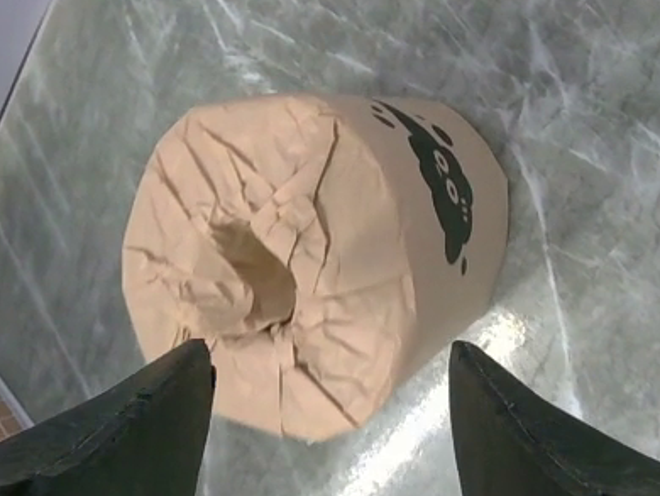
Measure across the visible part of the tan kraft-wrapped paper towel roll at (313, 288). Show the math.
True span ≈ 9.9 cm
Edges: (308, 439), (320, 97)
Apparent span = √((320 − 308)² + (439 − 97)²) = 342 px
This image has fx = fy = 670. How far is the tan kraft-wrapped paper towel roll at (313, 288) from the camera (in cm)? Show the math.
Depth = focal length × true span ÷ apparent span = 670 × 9.9 ÷ 342 = 19.4 cm
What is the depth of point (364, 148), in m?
0.171
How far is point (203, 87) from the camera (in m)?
0.331
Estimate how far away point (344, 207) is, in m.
0.174
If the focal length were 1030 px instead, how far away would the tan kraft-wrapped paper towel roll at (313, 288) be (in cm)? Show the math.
Depth = focal length × true span ÷ apparent span = 1030 × 9.9 ÷ 342 = 29.8 cm
